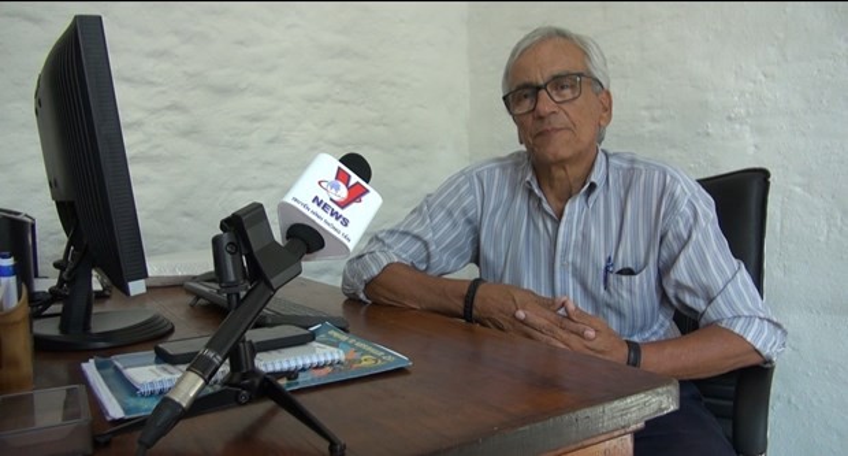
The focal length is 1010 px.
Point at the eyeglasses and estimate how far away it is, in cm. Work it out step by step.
Location: (553, 89)
Endpoints: (504, 103), (597, 78)
Apparent size = sqrt((597 - 504)**2 + (103 - 78)**2) = 96 px
Real size ~ 14.5 cm
Distance from the camera = focal length * real size / apparent size = 1010 * 14.5 / 96 = 152.6 cm
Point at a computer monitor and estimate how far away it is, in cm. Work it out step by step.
Location: (90, 196)
Endpoints: (74, 18), (104, 347)
Apparent size = sqrt((104 - 74)**2 + (347 - 18)**2) = 330 px
Real size ~ 33.5 cm
Distance from the camera = focal length * real size / apparent size = 1010 * 33.5 / 330 = 102.5 cm
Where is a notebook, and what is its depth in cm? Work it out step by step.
Location: (263, 360)
Endpoints: (123, 374), (342, 355)
Apparent size = sqrt((342 - 123)**2 + (374 - 355)**2) = 220 px
Real size ~ 20.9 cm
Distance from the camera = focal length * real size / apparent size = 1010 * 20.9 / 220 = 96.0 cm
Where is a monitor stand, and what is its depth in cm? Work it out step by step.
Location: (101, 330)
Endpoints: (33, 337), (171, 323)
Apparent size = sqrt((171 - 33)**2 + (337 - 323)**2) = 139 px
Real size ~ 15.7 cm
Distance from the camera = focal length * real size / apparent size = 1010 * 15.7 / 139 = 114.1 cm
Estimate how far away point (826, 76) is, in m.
1.505
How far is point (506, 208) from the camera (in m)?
1.562
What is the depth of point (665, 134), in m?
1.801
